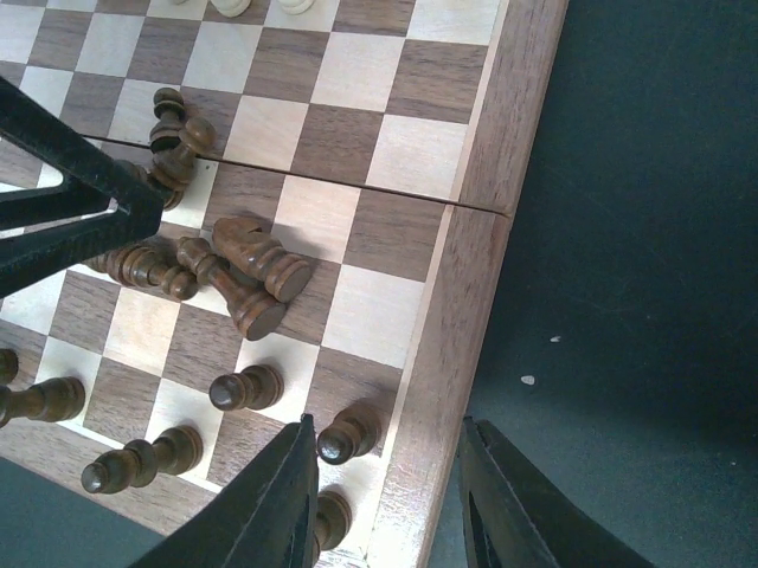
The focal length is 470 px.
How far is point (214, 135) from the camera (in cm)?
17.6
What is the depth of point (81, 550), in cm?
20.6
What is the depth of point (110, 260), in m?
0.172
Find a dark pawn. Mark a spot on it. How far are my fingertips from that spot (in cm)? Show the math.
Where the fingertips would meet: at (387, 446), depth ≈ 9.6 cm
Dark pawn: at (53, 399), depth ≈ 17.7 cm
Forward = object depth - fingertip depth = 17.7 - 9.6 = 8.1 cm
Right of the fingertips ≈ -12.6 cm
Down from the fingertips ≈ 1.1 cm
Distance = √(forward² + right² + down²) = √(8.1² + (-12.6)² + 1.1²) = 15.0 cm
